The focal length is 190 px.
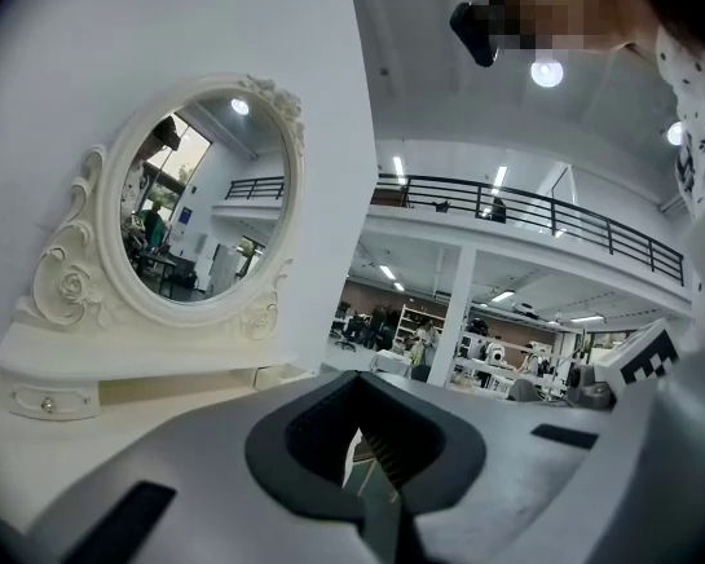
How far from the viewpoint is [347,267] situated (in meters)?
1.220

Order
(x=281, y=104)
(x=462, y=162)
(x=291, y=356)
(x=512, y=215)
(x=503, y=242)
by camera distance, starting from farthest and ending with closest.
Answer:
1. (x=462, y=162)
2. (x=512, y=215)
3. (x=503, y=242)
4. (x=291, y=356)
5. (x=281, y=104)

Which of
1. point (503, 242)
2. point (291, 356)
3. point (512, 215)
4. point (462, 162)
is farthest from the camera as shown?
point (462, 162)

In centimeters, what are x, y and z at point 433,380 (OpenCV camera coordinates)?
(112.5, 139.2, 244.7)

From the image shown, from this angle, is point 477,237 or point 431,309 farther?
point 431,309

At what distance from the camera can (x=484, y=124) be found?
274.0cm

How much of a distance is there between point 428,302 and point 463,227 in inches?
140.12

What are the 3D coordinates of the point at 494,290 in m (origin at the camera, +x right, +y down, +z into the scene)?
(3.343, 0.216, 3.980)

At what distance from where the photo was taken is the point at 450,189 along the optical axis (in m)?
3.204

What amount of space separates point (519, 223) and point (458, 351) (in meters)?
2.541

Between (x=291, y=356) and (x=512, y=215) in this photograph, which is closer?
(x=291, y=356)

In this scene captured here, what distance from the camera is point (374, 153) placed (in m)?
1.163

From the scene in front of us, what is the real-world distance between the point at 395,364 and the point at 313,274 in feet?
9.177

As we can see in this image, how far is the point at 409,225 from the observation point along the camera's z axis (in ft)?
9.909

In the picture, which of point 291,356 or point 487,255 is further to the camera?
point 487,255

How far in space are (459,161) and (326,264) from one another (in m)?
4.667

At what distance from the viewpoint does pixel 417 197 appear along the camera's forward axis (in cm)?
342.7

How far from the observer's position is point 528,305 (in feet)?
7.611

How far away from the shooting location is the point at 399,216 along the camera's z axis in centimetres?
302.5

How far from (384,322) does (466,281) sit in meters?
3.535

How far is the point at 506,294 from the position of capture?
3.612 meters

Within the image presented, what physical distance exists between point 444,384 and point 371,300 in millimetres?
3919

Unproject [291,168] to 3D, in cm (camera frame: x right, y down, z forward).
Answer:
(-20.3, -37.2, 57.8)
